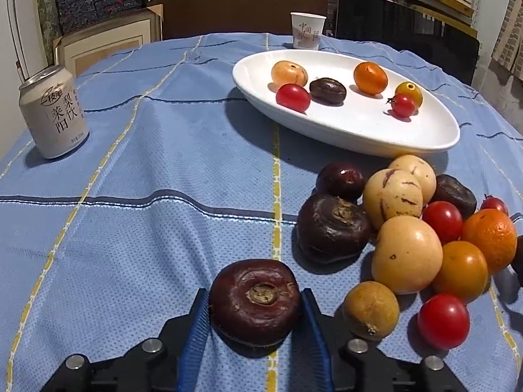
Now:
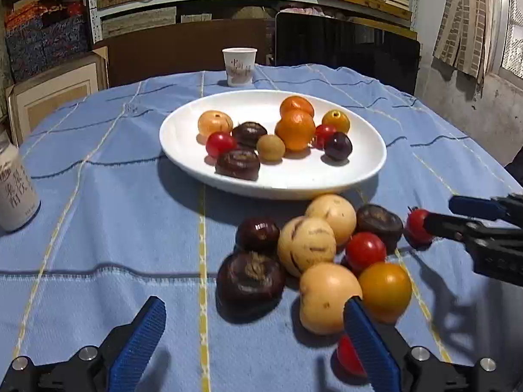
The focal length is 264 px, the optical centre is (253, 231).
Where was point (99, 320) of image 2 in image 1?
[150, 253]
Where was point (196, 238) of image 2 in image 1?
[270, 178]
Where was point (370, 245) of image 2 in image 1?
[448, 214]
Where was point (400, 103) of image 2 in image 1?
[462, 94]
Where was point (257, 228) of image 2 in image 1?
[342, 173]
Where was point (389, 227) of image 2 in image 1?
[465, 200]
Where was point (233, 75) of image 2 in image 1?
[300, 39]
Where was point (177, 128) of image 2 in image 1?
[250, 71]
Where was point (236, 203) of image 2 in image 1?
[313, 150]
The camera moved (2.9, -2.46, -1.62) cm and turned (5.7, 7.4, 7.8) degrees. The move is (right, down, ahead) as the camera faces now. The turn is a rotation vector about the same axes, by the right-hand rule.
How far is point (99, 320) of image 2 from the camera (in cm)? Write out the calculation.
In image 1: (150, 253)
Lens distortion: too large to triangulate
Depth by eye: about 14.9 cm
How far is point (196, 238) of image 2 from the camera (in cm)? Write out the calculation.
In image 1: (270, 178)
Lens distortion: small
Corrected for the turn = (270, 178) rotated by (-5.7, -7.4, -7.8) degrees = (230, 205)
Shift in x = 230 - 196 = 34 px
Pixels from centre = 230 - 253 = -23 px
Depth = (focal length * move right - pixels from centre * move ahead) / shift = (264 * 2.9 - (-23) * (-1.62)) / 34 = (765.6 - 37.26) / 34 = 728.34 / 34 = 21.4 cm
